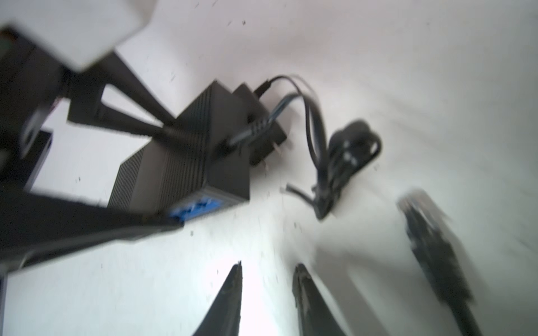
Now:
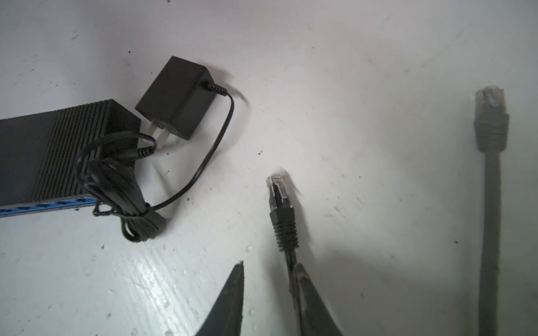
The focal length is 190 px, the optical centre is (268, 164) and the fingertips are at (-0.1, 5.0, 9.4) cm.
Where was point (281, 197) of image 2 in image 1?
[428, 226]
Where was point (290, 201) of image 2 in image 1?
[442, 233]
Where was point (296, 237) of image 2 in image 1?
[468, 286]
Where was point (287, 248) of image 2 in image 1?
[453, 301]
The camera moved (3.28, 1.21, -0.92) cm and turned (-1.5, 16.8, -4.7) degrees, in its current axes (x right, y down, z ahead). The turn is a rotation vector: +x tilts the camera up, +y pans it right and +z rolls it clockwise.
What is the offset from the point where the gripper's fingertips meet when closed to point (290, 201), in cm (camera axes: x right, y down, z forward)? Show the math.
Match in image 1: (442, 233)
Lens distortion: small
Without the rotation = (442, 233) rotated by (1.5, -16.8, 4.7) degrees = (354, 225)
Parallax in x = 354 - 290 = 64 px
Pixels from centre = 354 - 268 = 86 px
Depth = (focal length * move right - pixels from centre * move ahead) / parallax = (190 * 3.28 - 86 * (-0.92)) / 64 = (623.2 - (-79.12)) / 64 = 702.32 / 64 = 11.0 cm
Right of the camera = (x - centre x) * depth / focal length = (290 - 268) * 11.0 / 190 = 1.3 cm
Down from the camera = (y - centre y) * depth / focal length = (201 - 164) * 11.0 / 190 = 2.1 cm
Offset = (right, down, depth) - fingertips = (1.3, 2.1, 11.0) - (-0.1, 5.0, 9.4) = (1.4, -2.9, 1.6) cm
Would the fingertips close on that exact spot? no
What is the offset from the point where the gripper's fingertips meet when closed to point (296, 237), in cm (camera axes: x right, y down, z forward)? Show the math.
Match in image 1: (468, 286)
Lens distortion: small
Without the rotation = (468, 286) rotated by (1.5, -16.8, 4.7) degrees = (367, 266)
Parallax in x = 367 - 296 = 71 px
Pixels from centre = 367 - 268 = 99 px
Depth = (focal length * move right - pixels from centre * move ahead) / parallax = (190 * 3.28 - 99 * (-0.92)) / 71 = (623.2 - (-91.08)) / 71 = 714.28 / 71 = 10.1 cm
Right of the camera ~ 1.5 cm
Down from the camera ~ 3.6 cm
Offset = (right, down, depth) - fingertips = (1.5, 3.6, 10.1) - (-0.1, 5.0, 9.4) = (1.6, -1.4, 0.7) cm
Would the fingertips close on that exact spot? maybe
